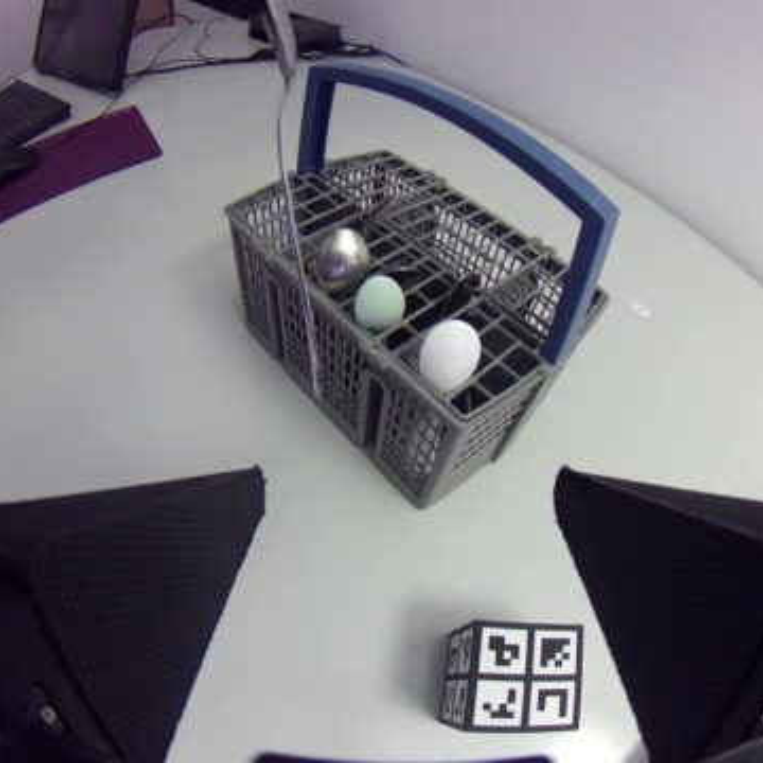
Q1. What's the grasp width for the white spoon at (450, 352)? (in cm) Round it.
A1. 3 cm

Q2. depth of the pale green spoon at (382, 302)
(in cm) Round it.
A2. 23 cm

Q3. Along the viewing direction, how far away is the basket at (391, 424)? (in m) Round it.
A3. 0.27 m

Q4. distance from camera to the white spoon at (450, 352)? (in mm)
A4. 211 mm

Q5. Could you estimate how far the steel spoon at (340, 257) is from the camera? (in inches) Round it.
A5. 10 in

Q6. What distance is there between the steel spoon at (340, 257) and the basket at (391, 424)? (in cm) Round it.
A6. 10 cm

